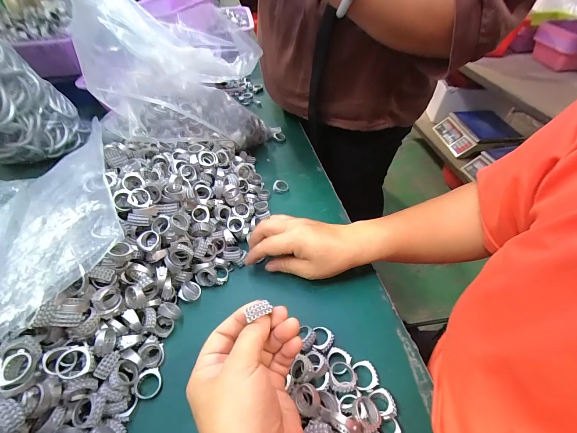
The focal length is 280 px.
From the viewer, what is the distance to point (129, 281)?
0.30m

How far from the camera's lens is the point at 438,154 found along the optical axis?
1385 mm

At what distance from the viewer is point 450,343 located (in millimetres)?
224

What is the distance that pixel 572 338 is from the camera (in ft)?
0.45

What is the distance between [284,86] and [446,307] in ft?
3.12

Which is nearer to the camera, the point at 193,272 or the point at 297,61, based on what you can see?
the point at 193,272

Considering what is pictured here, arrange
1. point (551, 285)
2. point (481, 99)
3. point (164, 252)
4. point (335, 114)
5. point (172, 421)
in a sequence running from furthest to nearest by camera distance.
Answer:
point (481, 99) > point (335, 114) > point (164, 252) > point (172, 421) > point (551, 285)

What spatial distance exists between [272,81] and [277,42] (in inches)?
2.90

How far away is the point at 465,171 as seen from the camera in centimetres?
117.2

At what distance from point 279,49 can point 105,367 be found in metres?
0.50

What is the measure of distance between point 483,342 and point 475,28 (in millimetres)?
336

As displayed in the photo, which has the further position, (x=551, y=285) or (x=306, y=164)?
(x=306, y=164)

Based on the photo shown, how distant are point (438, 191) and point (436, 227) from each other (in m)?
1.28

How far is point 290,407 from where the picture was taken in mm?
193

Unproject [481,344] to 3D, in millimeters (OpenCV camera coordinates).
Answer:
(126, 83, 181)

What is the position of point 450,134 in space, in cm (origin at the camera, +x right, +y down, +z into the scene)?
(74.0, -37.5, 126.9)

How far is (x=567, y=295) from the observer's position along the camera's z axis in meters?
0.14

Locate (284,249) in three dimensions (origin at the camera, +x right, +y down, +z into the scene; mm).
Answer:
(-4, 36, 305)

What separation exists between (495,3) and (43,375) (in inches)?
21.31

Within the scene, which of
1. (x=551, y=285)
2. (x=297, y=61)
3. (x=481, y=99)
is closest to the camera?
(x=551, y=285)

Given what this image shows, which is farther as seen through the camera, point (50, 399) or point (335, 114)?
point (335, 114)

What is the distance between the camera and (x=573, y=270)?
0.474 ft

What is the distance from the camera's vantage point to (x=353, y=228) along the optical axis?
32.6 cm
